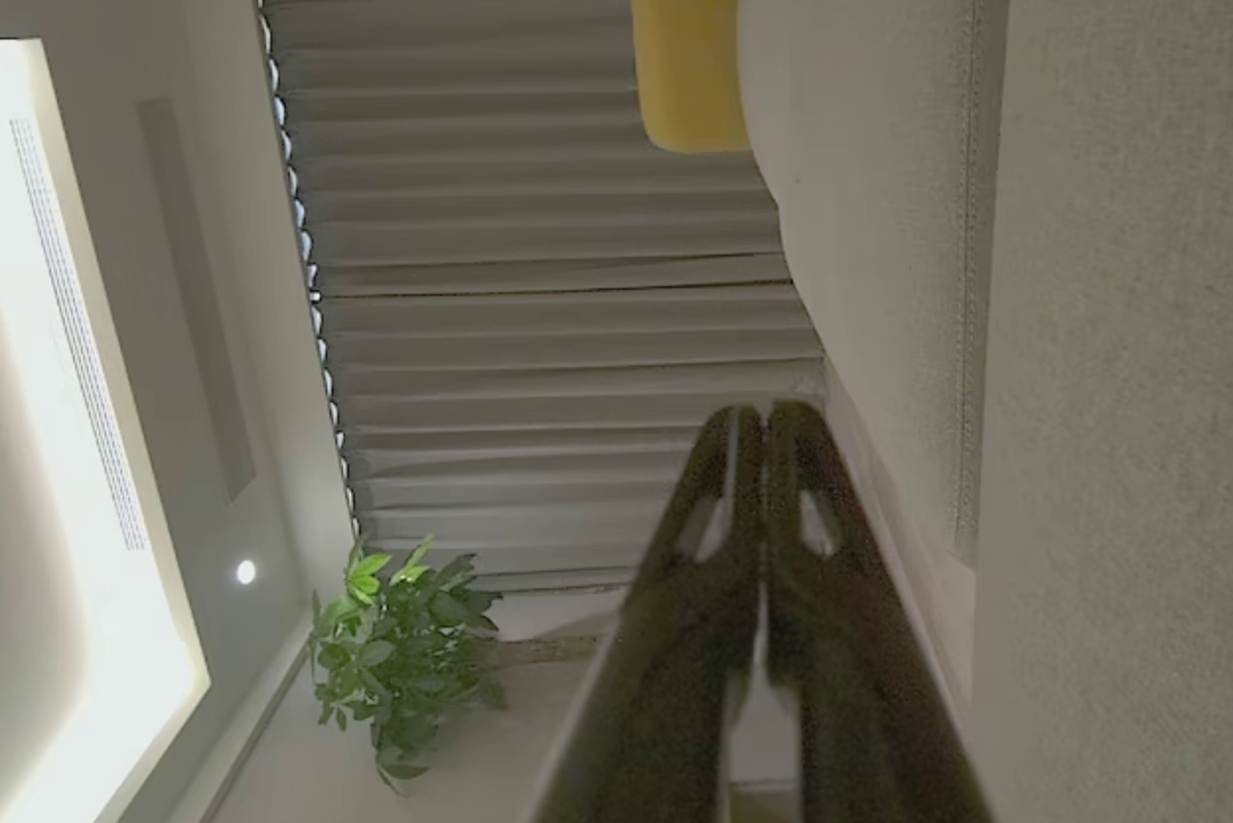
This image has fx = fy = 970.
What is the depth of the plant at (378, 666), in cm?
324.3
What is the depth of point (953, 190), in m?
0.587
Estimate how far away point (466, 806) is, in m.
3.107
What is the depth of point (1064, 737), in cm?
29.8
